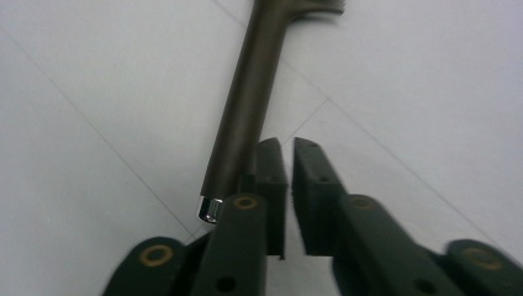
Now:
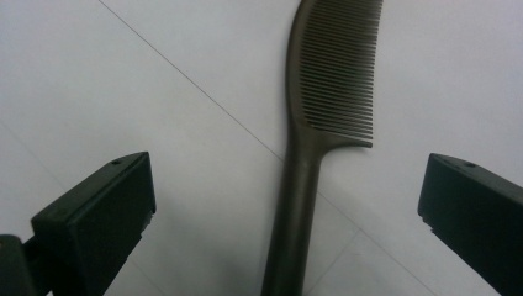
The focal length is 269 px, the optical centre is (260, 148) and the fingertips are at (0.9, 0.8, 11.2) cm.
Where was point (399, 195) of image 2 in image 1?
[371, 66]
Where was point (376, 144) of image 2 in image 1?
[349, 16]
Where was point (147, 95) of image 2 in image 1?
out of view
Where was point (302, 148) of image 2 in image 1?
[268, 13]
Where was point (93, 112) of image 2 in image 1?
out of view
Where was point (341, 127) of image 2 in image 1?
out of view
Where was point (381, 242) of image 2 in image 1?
[350, 111]
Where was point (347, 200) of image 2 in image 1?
[314, 69]
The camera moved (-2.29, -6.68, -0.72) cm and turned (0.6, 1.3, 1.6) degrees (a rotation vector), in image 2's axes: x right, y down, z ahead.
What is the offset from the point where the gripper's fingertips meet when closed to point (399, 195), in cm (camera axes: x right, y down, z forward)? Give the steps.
Same point in image 1: (371, 66)
Lens distortion: small
Without the rotation = (371, 66) rotated by (-0.6, -1.3, -1.6) degrees = (361, 67)
Shift in y = 67 - 195 = -128 px
Pixels from centre = 67 - 148 = -81 px
Depth = (focal length * move down - pixels from centre * move ahead) / shift = (269 * (-6.68) - (-81) * (-0.72)) / (-128) = (-1796.92 - 58.32) / (-128) = -1855.24 / (-128) = 14.5 cm
Right of the camera = (x - centre x) * depth / focal length = (399 - 260) * 14.5 / 269 = 7.5 cm
Down from the camera = (y - centre y) * depth / focal length = (195 - 148) * 14.5 / 269 = 2.5 cm
Offset = (right, down, depth) - fingertips = (7.5, 2.5, 14.5) - (0.9, 0.8, 11.2) = (6.6, 1.7, 3.3) cm
Between the fingers? no
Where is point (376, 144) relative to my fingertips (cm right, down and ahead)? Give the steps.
Same point in image 1: (349, 16)
Lens distortion: small
Without the rotation = (349, 16) rotated by (-0.6, -1.3, -1.6) degrees = (338, 18)
Shift in y = 18 - 144 = -126 px
Pixels from centre = 18 - 148 = -130 px
Depth = (focal length * move down - pixels from centre * move ahead) / shift = (269 * (-6.68) - (-130) * (-0.72)) / (-126) = (-1796.92 - 93.6) / (-126) = -1890.52 / (-126) = 15.0 cm
Right of the camera = (x - centre x) * depth / focal length = (376 - 260) * 15.0 / 269 = 6.5 cm
Down from the camera = (y - centre y) * depth / focal length = (144 - 148) * 15.0 / 269 = -0.2 cm
Offset = (right, down, depth) - fingertips = (6.5, -0.2, 15.0) - (0.9, 0.8, 11.2) = (5.6, -1.0, 3.8) cm
Between the fingers? no
